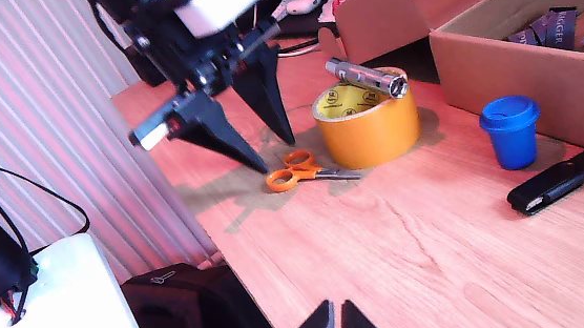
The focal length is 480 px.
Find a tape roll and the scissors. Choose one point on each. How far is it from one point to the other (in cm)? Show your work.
Tape roll: at (370, 128), depth ≈ 38.2 cm
Scissors: at (299, 162), depth ≈ 46.1 cm
Difference across the image ≈ 6.4 cm
Depth difference = 46.1 - 38.2 = 7.9 cm
Distance = sqrt(difference across the image^2 + depth difference^2) = sqrt(6.4^2 + 7.9^2) = 10.2 cm
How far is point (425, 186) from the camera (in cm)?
35.7
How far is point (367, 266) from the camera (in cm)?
31.7
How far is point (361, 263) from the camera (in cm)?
32.1
